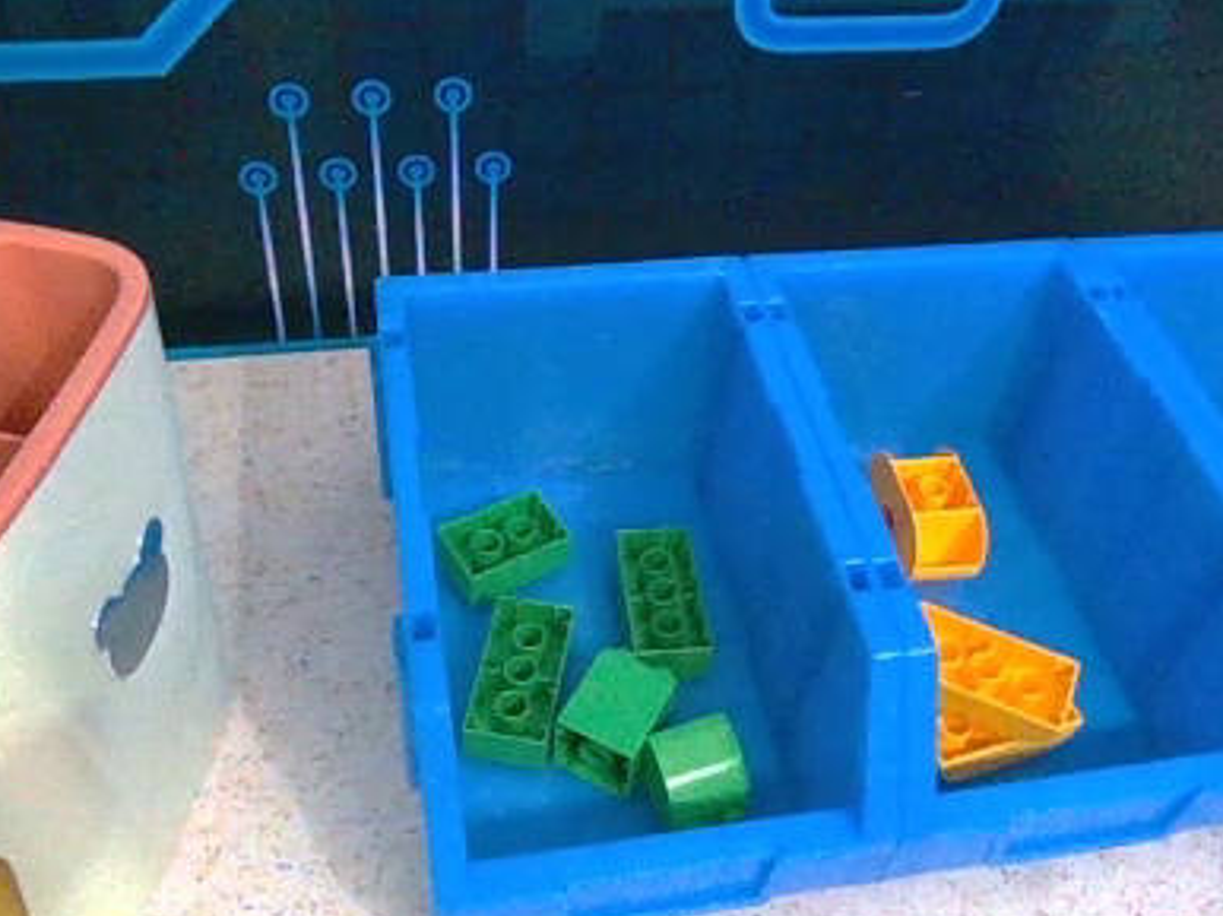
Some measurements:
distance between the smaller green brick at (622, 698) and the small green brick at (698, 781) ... 4.1 centimeters
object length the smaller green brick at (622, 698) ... 4.8 centimeters
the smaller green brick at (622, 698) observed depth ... 45.8 centimeters
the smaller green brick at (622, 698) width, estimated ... 3.1 centimeters
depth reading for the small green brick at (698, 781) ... 44.3 centimeters
